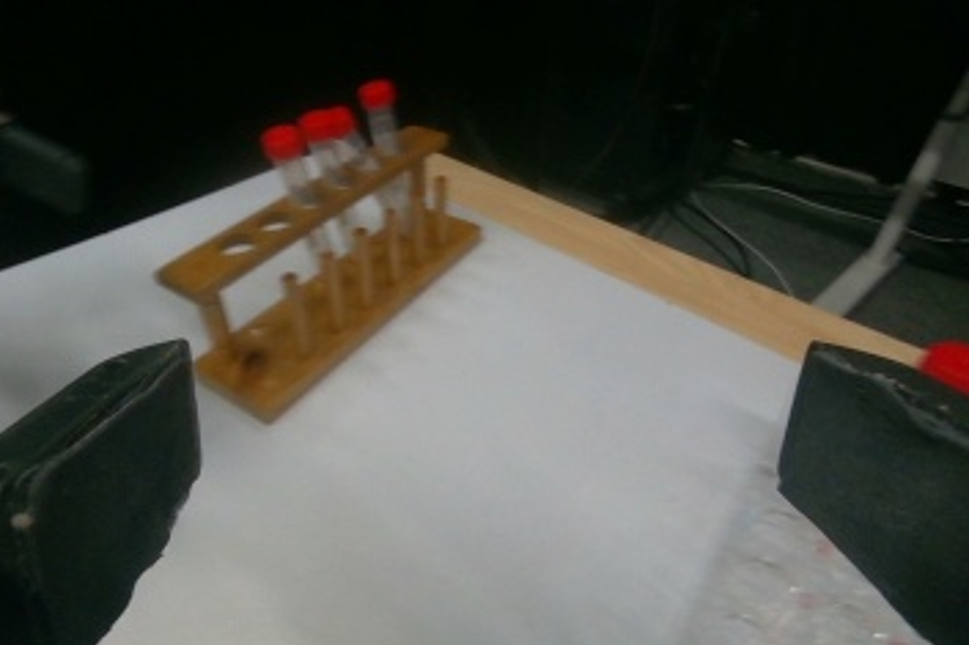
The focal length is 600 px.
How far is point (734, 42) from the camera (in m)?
1.376
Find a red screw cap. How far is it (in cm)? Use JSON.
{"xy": [281, 135], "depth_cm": 34.2}
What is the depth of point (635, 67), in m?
1.398
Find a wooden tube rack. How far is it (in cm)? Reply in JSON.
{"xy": [273, 355], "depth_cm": 37.1}
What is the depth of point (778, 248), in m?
1.584
